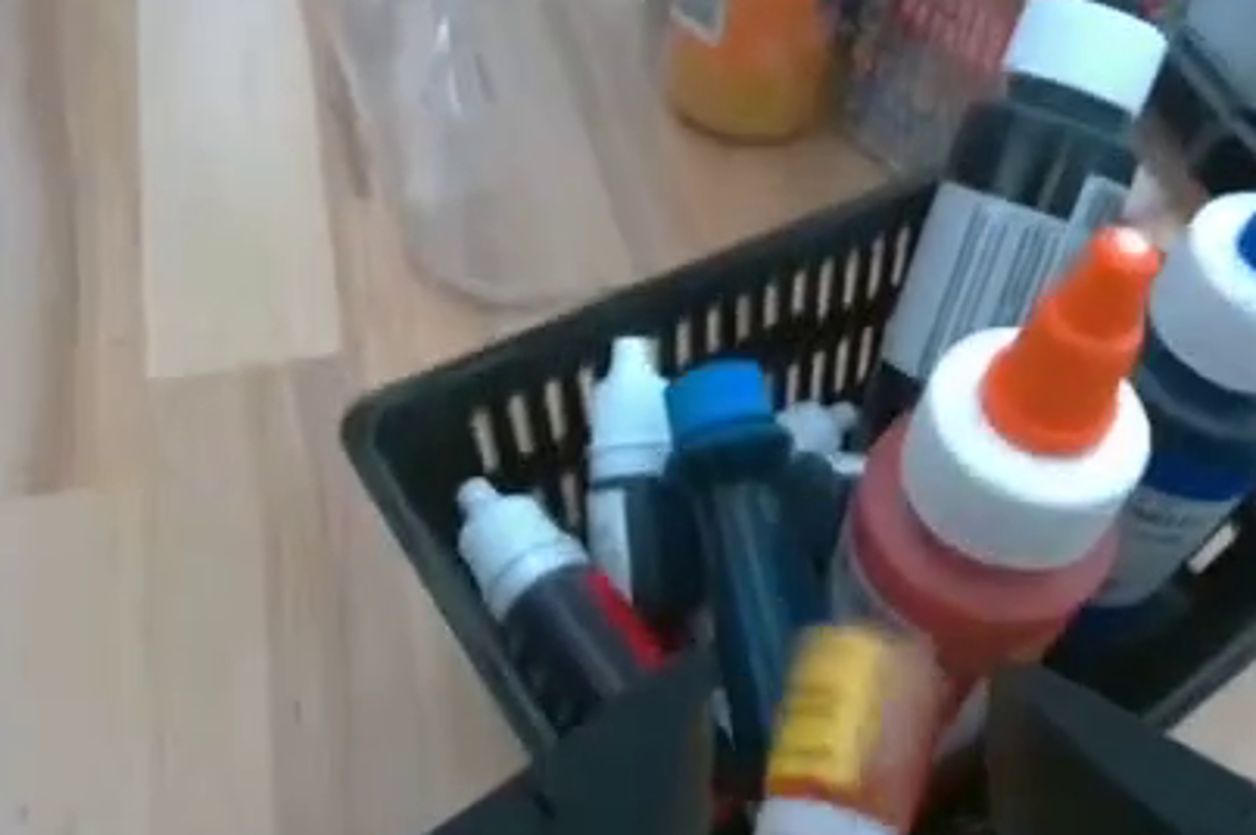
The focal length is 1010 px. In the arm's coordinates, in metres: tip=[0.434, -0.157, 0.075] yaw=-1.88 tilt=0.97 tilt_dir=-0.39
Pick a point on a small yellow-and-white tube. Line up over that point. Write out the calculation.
Small yellow-and-white tube: pixel (814, 796)
Where the gripper would land: (842, 755)
Offset right in the picture ≈ -0.004 m
Offset up in the picture ≈ -0.004 m
Picture right, in the arm's axes = (cos(yaw), sin(yaw)) = (cos(-1.88), sin(-1.88)) = (-0.304, -0.953)
Picture up, in the arm's axes = (-sin(yaw), cos(yaw)) = (0.953, -0.304)
Move = offset right × picture right + offset up × picture up = -0.004 × (-0.304, -0.953) + (-0.004) × (0.953, -0.304) = (-0.003, 0.005) m
Goal = tip + move = (0.434, -0.157) + (-0.003, 0.005) = (0.431, -0.152) m
Length of the move = √((-0.003)² + 0.005²) = 0.006 m
Lined up before moving (within 0.02 m)? 0.006 < 0.02, so yes
